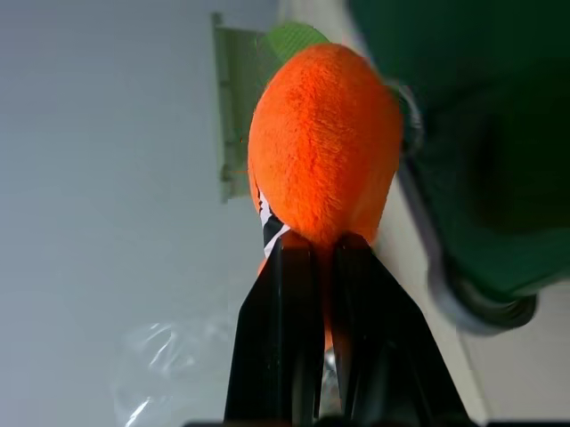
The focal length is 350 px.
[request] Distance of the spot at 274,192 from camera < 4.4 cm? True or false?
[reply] false
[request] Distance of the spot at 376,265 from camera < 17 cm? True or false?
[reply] true
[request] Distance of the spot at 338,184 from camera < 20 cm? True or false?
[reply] true
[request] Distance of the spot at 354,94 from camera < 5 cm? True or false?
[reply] false
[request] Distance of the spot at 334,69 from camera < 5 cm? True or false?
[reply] false
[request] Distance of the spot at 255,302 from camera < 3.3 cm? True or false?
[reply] false
